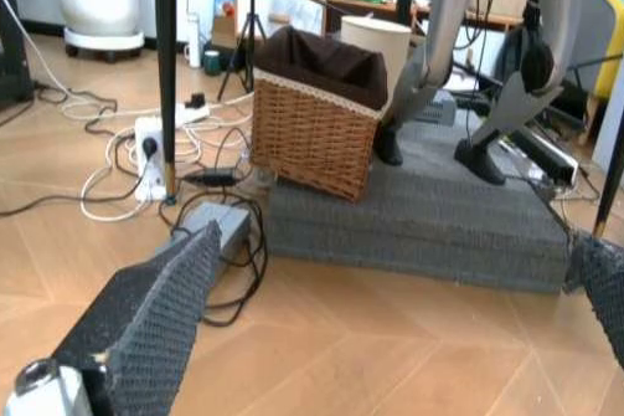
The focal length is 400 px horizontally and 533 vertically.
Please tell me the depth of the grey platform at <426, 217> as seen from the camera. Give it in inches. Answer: 39.4 inches
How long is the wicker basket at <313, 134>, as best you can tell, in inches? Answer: 11.2 inches
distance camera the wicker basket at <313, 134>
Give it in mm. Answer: 963 millimeters
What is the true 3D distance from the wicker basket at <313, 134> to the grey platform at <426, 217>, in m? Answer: 0.317 meters
